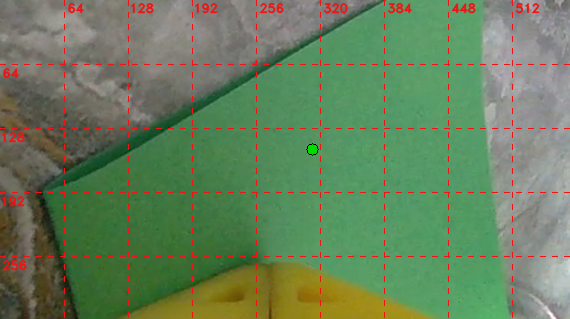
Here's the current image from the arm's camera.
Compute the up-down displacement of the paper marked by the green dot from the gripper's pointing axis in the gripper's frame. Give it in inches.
up: 0.8
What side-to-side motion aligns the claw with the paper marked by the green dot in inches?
right: 0.3
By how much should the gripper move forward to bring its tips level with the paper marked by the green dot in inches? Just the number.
0.4
